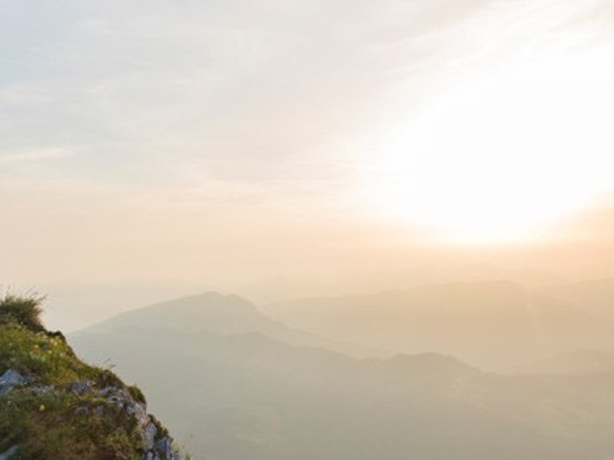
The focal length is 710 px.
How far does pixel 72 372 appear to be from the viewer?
31.7 feet

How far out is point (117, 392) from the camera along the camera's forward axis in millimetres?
9207

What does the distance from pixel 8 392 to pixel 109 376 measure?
1.52 metres

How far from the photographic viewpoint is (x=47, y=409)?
777 cm

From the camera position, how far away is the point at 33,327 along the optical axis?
12.1 metres

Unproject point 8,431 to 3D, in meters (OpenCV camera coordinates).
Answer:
(-3.41, 2.21, 7.24)

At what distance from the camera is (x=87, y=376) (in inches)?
380

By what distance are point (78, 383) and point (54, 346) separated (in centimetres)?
192

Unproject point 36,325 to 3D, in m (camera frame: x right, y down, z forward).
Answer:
(-5.24, 1.76, 12.27)

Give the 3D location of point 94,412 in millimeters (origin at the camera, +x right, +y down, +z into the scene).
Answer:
(-2680, 2148, 7975)

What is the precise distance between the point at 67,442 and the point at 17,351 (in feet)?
11.0

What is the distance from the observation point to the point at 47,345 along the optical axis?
10663mm

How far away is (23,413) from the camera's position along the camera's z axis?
7542 mm

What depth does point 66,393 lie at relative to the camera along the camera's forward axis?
8.32 metres

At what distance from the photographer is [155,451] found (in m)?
8.44
